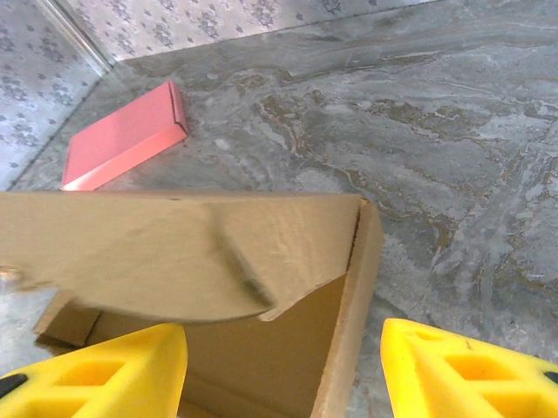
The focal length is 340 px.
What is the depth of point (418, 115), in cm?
35.2
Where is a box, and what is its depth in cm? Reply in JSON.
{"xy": [275, 353], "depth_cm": 26.7}
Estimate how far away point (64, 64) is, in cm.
71.0
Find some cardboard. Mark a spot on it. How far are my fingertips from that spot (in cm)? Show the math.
Where the fingertips would meet: pixel (284, 338), depth ~ 9.3 cm
Cardboard: pixel (150, 124), depth ~ 49.4 cm
Ahead = object depth - fingertip depth = 49.4 - 9.3 = 40.1 cm
Right of the fingertips ~ -19.0 cm
Down from the fingertips ~ -16.0 cm
Total distance = sqrt(ahead**2 + right**2 + down**2) = sqrt(40.1**2 + (-19.0)**2 + (-16.0)**2) = 47.2 cm
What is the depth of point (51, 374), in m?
0.065
